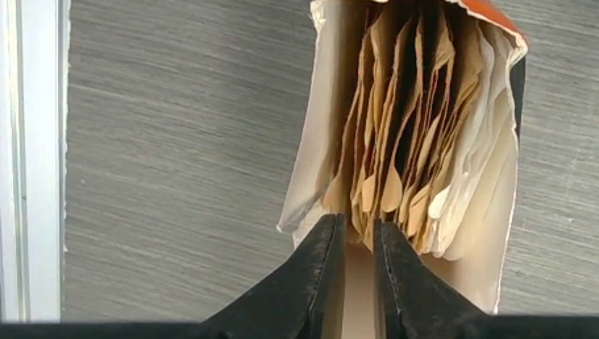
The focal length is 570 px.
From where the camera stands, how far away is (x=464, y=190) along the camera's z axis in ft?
0.526

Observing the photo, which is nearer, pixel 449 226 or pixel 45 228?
pixel 449 226

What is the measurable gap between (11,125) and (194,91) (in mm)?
125

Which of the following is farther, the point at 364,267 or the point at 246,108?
the point at 246,108

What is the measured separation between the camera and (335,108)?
15.9 cm

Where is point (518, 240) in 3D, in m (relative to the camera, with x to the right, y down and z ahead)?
(0.114, 0.037, 0.285)

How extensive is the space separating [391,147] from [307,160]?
0.081ft

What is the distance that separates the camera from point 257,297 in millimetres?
92

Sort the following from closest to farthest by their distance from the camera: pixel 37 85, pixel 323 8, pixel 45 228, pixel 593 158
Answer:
pixel 323 8
pixel 593 158
pixel 37 85
pixel 45 228

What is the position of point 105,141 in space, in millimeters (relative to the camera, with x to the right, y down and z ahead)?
(-104, -15, 322)

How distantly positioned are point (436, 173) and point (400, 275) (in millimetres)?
67

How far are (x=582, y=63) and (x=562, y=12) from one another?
0.025m

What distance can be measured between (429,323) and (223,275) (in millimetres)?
268

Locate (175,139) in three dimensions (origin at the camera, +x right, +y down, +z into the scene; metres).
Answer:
(-0.065, -0.016, 0.311)

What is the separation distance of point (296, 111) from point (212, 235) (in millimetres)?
90

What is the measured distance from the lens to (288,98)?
0.287 metres

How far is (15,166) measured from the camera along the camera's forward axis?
359mm

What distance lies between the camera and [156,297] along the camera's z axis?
1.160ft

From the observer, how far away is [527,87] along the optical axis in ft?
0.843

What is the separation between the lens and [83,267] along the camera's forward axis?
35.8cm

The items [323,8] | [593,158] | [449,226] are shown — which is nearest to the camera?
[323,8]

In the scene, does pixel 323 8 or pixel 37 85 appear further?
pixel 37 85

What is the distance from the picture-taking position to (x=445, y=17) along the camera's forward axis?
150 millimetres
